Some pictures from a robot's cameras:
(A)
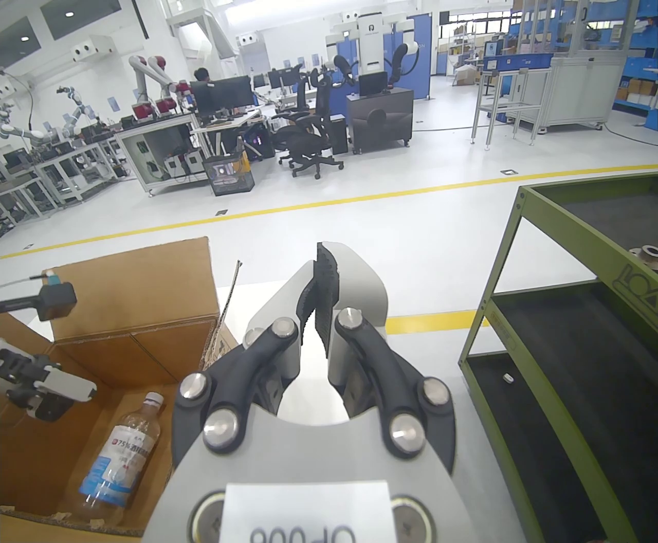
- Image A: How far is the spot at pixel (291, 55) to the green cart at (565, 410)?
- The distance is about 6.25 m.
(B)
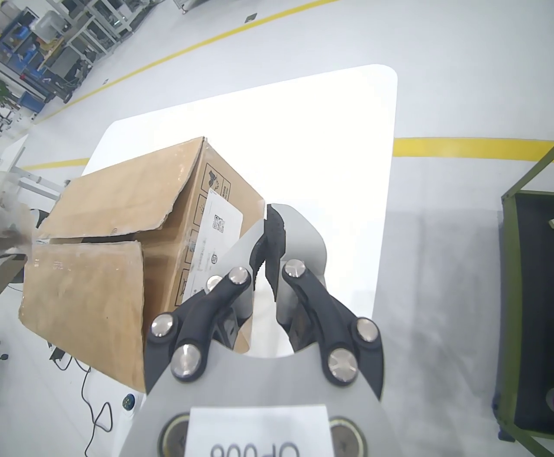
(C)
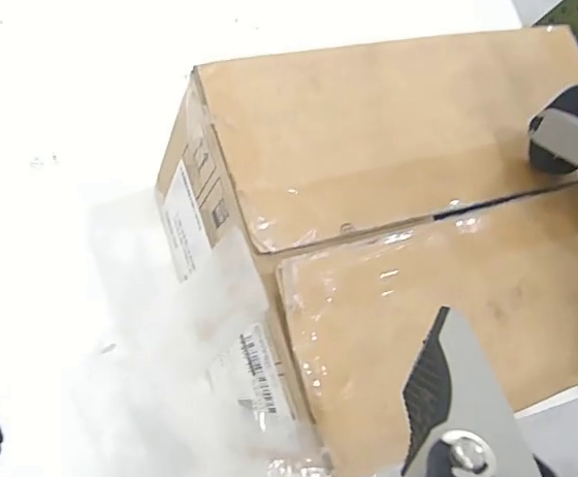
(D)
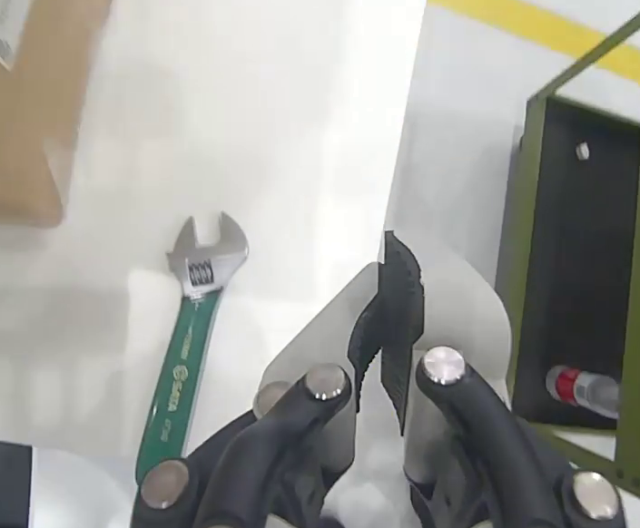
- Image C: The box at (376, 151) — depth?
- 0.32 m, roughly.
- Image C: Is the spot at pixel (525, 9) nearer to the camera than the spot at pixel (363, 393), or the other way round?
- The spot at pixel (363, 393), by the look of it.
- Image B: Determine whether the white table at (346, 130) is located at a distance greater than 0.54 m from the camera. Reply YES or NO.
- NO.
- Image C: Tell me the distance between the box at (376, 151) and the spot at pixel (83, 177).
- Straight line: 0.24 m.
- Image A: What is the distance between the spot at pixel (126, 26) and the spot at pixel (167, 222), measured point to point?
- Roughly 4.69 m.
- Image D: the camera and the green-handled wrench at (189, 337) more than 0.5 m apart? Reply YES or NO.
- NO.
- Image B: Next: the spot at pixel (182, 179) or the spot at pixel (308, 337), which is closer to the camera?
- The spot at pixel (308, 337) is closest.
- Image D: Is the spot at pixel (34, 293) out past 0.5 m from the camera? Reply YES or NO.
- NO.
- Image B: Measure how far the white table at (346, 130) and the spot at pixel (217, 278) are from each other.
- Approximately 0.35 m.
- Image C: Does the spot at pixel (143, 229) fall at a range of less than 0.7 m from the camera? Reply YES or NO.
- YES.
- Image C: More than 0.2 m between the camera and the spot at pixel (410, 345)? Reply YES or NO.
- YES.
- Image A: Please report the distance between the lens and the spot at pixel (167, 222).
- About 2.65 m.
